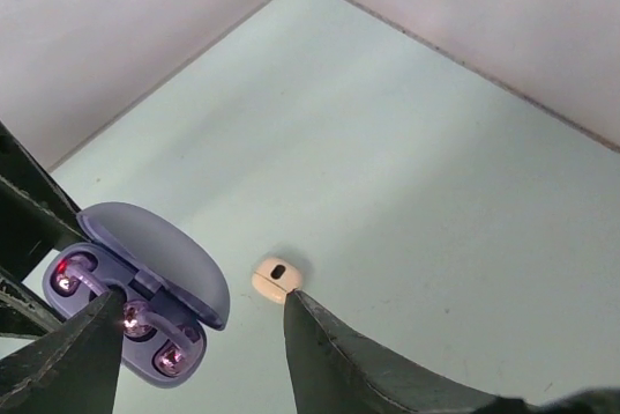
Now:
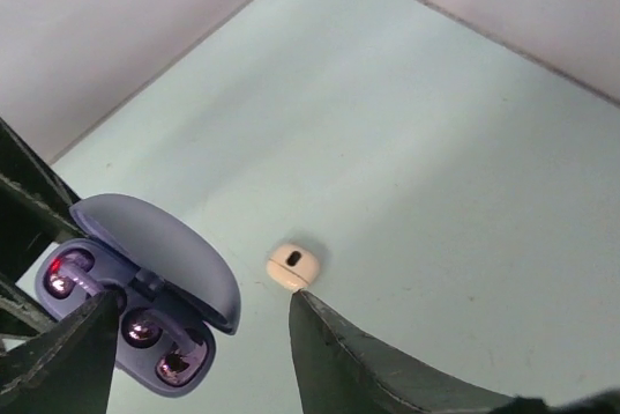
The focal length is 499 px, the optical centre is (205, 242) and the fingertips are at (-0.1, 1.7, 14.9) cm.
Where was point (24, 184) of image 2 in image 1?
[32, 193]
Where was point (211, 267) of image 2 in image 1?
[205, 269]
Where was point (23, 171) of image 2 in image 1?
[31, 181]
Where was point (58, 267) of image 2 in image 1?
[64, 268]
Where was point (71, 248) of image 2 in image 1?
[75, 250]
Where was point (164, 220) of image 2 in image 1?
[163, 225]
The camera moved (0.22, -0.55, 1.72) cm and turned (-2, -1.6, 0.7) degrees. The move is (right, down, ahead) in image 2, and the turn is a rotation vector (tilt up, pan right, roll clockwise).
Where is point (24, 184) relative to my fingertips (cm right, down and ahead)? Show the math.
Same point in image 1: (32, 193)
Lens distortion: small
Without the rotation = (32, 193) rotated by (2, 1.6, -0.7) degrees = (46, 178)
Parallax in x = 46 - 24 = 22 px
Pixels from centre = 46 - 205 = -159 px
Depth = (focal length * move right - pixels from centre * move ahead) / parallax = (499 * 0.22 - (-159) * 1.72) / 22 = (109.78 - (-273.48)) / 22 = 383.26 / 22 = 17.4 cm
Right of the camera = (x - centre x) * depth / focal length = (24 - 205) * 17.4 / 499 = -6.3 cm
Down from the camera = (y - centre y) * depth / focal length = (184 - 242) * 17.4 / 499 = -2.0 cm
From the fingertips = (right, down, depth) - fingertips = (-6.3, -2.0, 17.4) - (-0.1, 1.7, 14.9) = (-6.2, -3.7, 2.5) cm
Between the fingers? no
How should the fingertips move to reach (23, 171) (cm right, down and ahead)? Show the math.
Same point in image 1: (31, 181)
Lens distortion: small
Without the rotation = (31, 181) rotated by (2, 1.6, -0.7) degrees = (45, 166)
Parallax in x = 45 - 23 = 22 px
Pixels from centre = 45 - 205 = -160 px
Depth = (focal length * move right - pixels from centre * move ahead) / parallax = (499 * 0.22 - (-160) * 1.72) / 22 = (109.78 - (-275.2)) / 22 = 384.98 / 22 = 17.5 cm
Right of the camera = (x - centre x) * depth / focal length = (23 - 205) * 17.5 / 499 = -6.4 cm
Down from the camera = (y - centre y) * depth / focal length = (171 - 242) * 17.5 / 499 = -2.5 cm
From the fingertips = (right, down, depth) - fingertips = (-6.4, -2.5, 17.5) - (-0.1, 1.7, 14.9) = (-6.3, -4.2, 2.6) cm
Between the fingers? no
